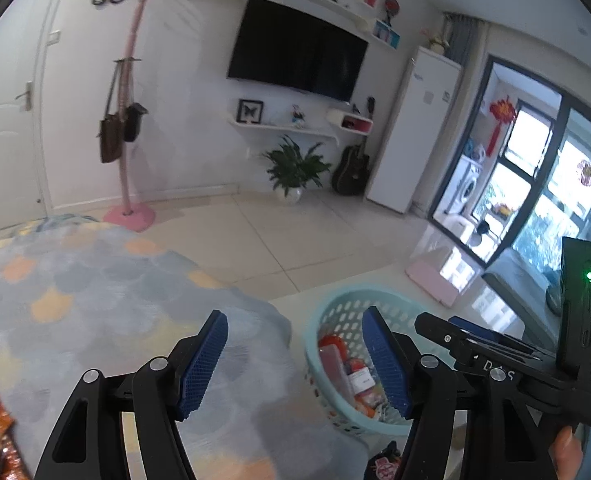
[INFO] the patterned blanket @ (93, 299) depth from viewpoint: 176 millimeters.
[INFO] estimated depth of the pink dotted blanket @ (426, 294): Not found.
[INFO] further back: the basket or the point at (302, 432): The basket.
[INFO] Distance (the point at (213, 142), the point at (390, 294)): 1588 millimeters.
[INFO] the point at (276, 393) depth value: 170 millimeters.
